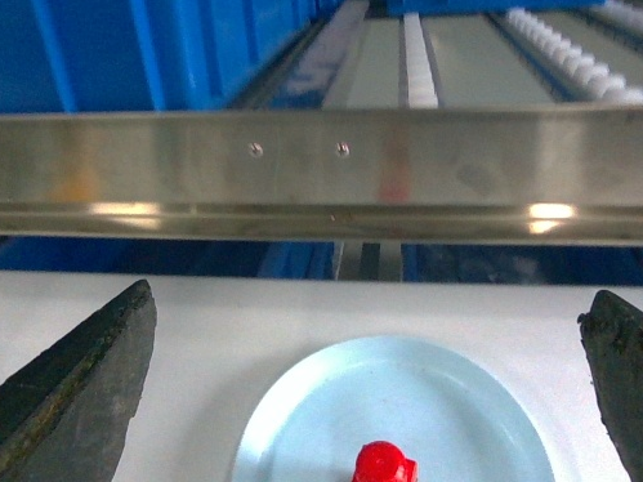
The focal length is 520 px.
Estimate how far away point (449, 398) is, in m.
0.35
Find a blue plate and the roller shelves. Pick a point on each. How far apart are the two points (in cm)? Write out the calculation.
Blue plate: at (418, 392), depth ≈ 35.3 cm
Roller shelves: at (469, 157), depth ≈ 33.5 cm
Offset across the image ≈ 16.4 cm
Depth offset = 35.3 - 33.5 = 1.8 cm
Total distance = √(offset across the image² + depth offset²) = √(16.4² + 1.8²) = 16.5 cm
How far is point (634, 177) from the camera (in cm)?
32.8
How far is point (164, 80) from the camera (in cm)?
34.2
